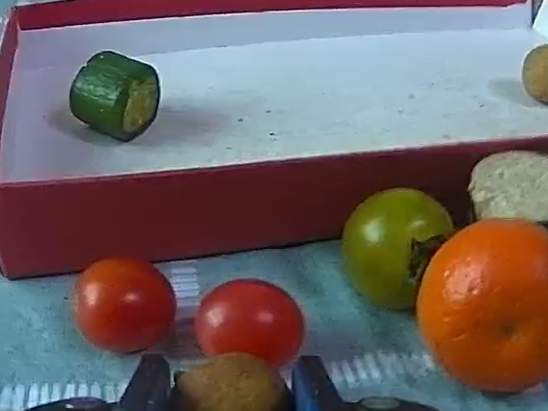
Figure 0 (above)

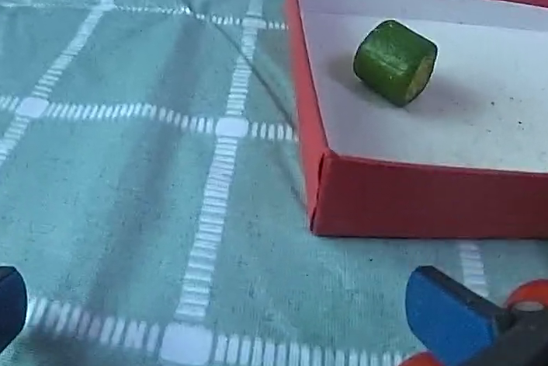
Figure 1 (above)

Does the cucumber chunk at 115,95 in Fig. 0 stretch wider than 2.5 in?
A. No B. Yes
A. No

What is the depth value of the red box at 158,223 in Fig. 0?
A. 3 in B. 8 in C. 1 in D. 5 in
B. 8 in

